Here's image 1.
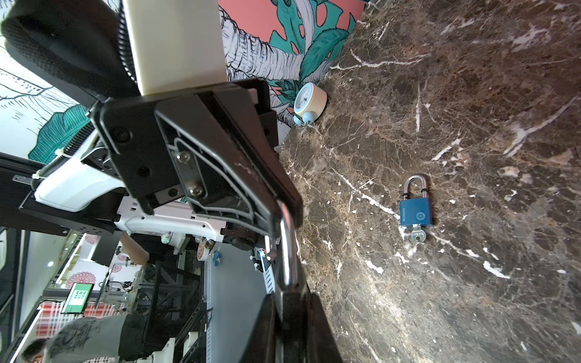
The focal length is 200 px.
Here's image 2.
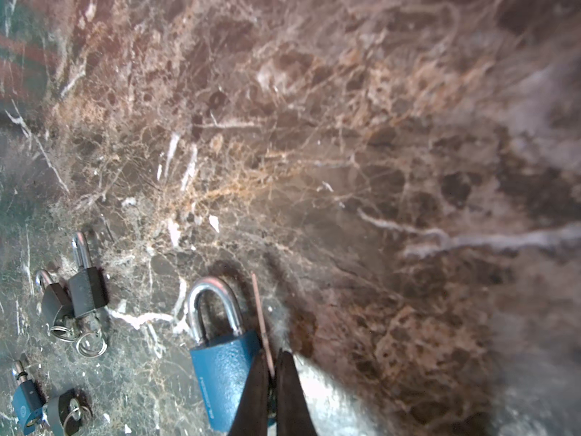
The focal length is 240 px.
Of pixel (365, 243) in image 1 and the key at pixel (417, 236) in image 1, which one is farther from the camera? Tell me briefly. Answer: Pixel (365, 243) in image 1, it's more distant.
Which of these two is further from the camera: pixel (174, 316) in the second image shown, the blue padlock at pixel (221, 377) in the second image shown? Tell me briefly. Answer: My answer is pixel (174, 316) in the second image shown.
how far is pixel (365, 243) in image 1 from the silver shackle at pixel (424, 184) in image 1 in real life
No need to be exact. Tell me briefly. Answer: ~122 mm
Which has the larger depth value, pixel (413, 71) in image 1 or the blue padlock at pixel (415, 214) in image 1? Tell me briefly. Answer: My answer is pixel (413, 71) in image 1.
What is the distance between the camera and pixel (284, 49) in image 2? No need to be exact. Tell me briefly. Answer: The depth is 101 mm.
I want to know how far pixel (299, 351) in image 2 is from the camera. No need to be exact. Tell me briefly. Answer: Roughly 101 mm.
